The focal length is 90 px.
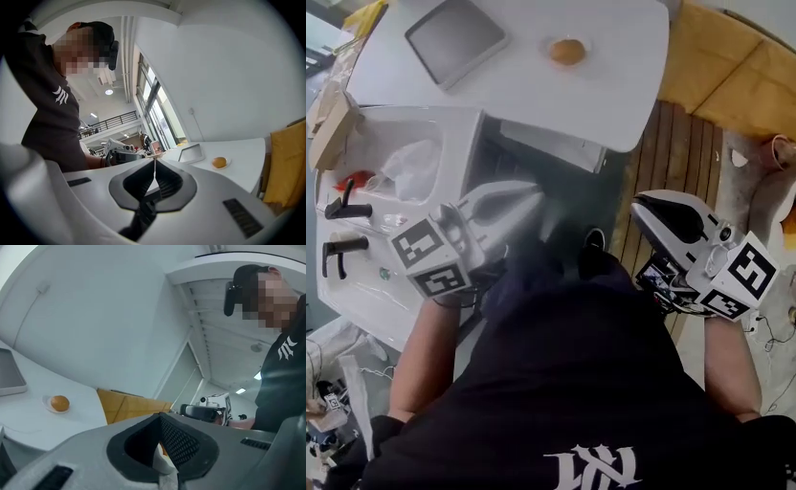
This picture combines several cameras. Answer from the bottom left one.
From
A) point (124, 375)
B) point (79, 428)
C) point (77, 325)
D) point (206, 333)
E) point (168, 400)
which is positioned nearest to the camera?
point (79, 428)

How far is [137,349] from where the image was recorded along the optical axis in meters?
1.185

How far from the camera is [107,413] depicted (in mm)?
1025

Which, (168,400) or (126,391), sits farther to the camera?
(168,400)

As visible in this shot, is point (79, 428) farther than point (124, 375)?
No

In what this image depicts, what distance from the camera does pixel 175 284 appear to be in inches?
43.47

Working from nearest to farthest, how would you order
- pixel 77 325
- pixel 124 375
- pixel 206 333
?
1. pixel 77 325
2. pixel 124 375
3. pixel 206 333

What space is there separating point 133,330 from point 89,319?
0.494m

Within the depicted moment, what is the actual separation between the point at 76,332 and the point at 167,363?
1.464 m

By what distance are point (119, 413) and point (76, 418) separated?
919 mm

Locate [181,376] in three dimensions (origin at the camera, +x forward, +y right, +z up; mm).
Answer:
(2796, 886, -277)

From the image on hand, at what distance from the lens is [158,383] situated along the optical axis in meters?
1.752

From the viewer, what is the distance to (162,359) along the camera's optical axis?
5.287 ft

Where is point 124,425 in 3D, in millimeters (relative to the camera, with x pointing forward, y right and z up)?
(78, -27, -55)

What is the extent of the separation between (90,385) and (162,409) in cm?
178.2

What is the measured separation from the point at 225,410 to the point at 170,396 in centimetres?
272.8

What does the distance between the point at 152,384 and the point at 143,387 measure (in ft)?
0.687

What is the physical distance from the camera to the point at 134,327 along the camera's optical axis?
1.036 m

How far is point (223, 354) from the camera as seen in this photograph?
93.28 inches

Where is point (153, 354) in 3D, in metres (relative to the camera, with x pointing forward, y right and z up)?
(1.409, 0.005, 0.193)

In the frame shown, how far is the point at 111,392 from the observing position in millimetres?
1012

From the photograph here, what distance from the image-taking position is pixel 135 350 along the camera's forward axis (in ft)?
3.802

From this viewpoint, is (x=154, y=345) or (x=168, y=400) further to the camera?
(x=168, y=400)
